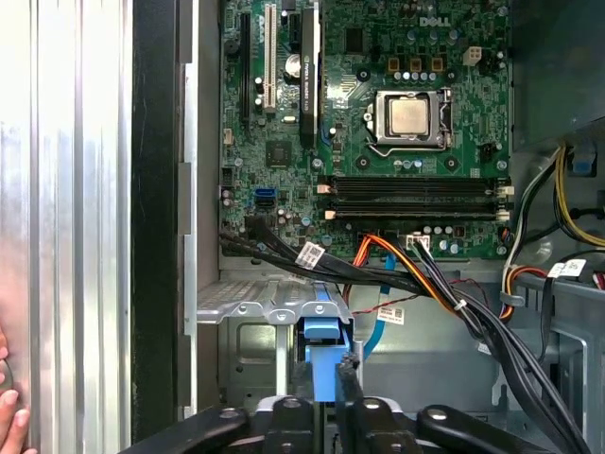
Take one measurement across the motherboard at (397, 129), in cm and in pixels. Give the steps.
True span ≈ 24.2 cm
Opposite edges: (223, 129), (509, 129)
Apparent span = 509 − 223 = 286 px
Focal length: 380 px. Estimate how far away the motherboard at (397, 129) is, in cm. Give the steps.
Depth = focal length × true span / apparent span = 380 × 24.2 / 286 = 32.2 cm
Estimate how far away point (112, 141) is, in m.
0.331
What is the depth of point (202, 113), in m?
0.262
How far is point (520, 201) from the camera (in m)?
0.322
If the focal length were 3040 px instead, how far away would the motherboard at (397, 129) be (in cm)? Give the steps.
Depth = focal length × true span / apparent span = 3040 × 24.2 / 286 = 257.2 cm
